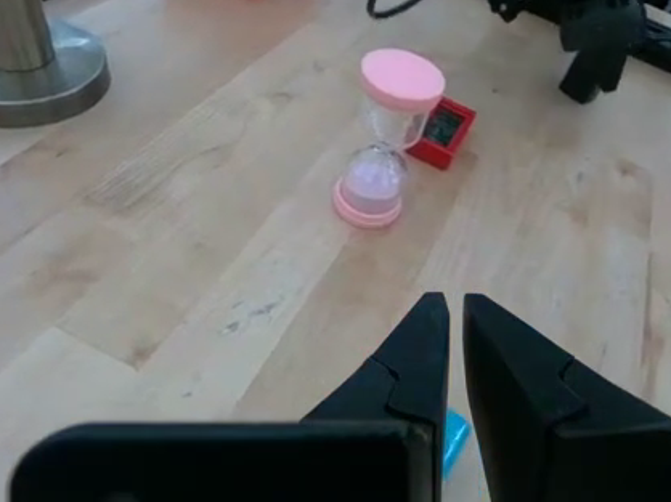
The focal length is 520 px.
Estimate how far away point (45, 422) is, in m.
0.210
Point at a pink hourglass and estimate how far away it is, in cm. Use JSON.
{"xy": [403, 79], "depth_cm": 26.0}
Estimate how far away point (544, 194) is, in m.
0.383
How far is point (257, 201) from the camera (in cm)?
31.3
